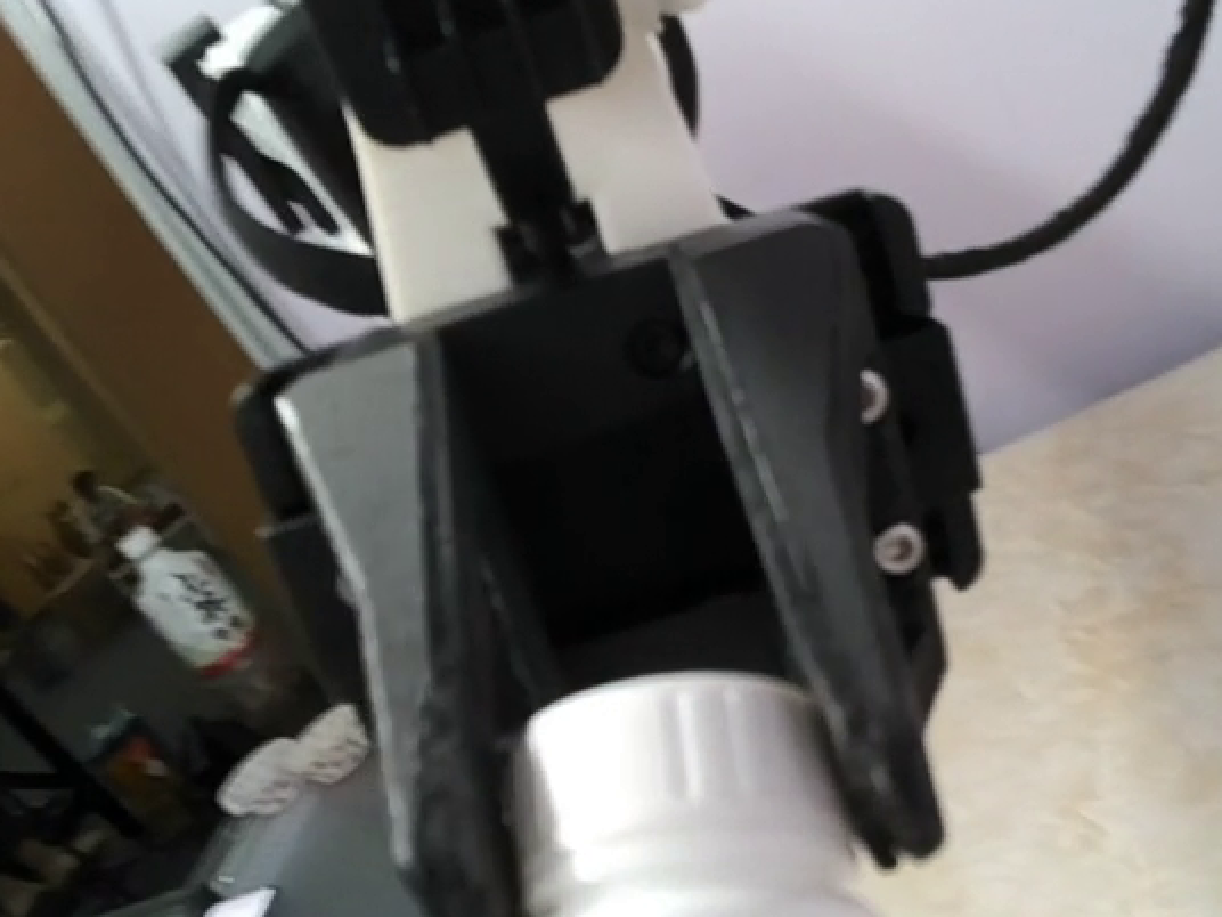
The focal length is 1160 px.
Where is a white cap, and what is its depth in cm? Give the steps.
Position in the image: (675, 767)
Edge pixels: (653, 678), (686, 858)
Apparent span = sqrt((686 - 653)^2 + (858 - 678)^2) = 183 px
Actual span ≈ 1.4 cm
Distance = focal length * actual span / apparent span = 1160 * 1.4 / 183 = 8.9 cm
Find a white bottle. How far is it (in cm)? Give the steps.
Position in the image: (680, 824)
Edge pixels: (520, 840), (849, 840)
Apparent span = 849 - 520 = 329 px
Actual span ≈ 2.6 cm
Distance = focal length * actual span / apparent span = 1160 * 2.6 / 329 = 9.2 cm
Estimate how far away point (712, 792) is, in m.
0.085
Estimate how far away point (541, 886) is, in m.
0.086
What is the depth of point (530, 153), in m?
0.149
